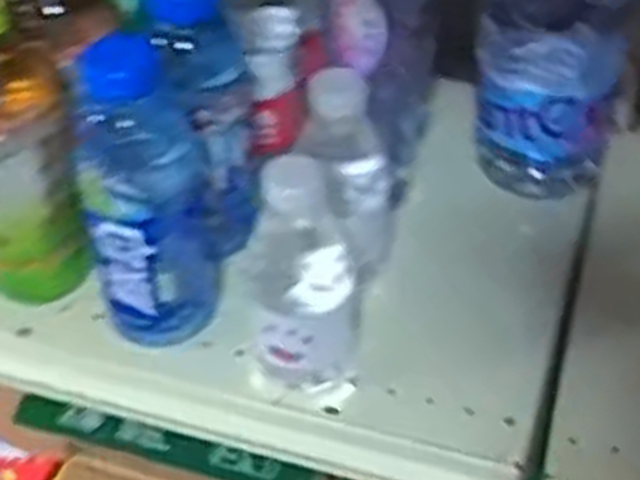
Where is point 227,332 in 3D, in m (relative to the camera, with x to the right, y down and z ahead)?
(-0.058, 0.058, 0.724)

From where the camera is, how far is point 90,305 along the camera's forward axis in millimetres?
731

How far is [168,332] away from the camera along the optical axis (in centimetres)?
71.6

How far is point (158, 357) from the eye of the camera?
71.9 centimetres

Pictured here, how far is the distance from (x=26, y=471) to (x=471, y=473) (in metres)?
0.359

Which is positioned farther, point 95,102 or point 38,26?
point 38,26

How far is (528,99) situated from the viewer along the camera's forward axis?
2.423ft

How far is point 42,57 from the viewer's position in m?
0.691

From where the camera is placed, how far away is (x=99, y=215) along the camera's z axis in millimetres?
645

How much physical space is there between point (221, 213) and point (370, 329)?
12.2 centimetres

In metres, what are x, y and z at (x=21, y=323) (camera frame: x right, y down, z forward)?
(-0.190, 0.053, 0.742)

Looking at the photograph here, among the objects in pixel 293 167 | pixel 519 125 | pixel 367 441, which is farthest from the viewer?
pixel 519 125

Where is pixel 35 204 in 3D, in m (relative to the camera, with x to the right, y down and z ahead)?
(-0.172, -0.022, 0.695)

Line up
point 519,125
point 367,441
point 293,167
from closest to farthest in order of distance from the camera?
point 293,167
point 367,441
point 519,125

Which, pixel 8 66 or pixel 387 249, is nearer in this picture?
pixel 8 66

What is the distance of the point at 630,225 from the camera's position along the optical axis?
32.08 inches

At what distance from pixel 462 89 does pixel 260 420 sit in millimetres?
324

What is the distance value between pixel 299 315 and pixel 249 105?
14.7cm

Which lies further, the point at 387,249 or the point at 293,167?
the point at 387,249

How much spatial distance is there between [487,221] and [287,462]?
0.221 meters

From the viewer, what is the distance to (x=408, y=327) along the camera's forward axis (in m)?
0.715

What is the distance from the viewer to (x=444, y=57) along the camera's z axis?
862 millimetres

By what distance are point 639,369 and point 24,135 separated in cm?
41.9
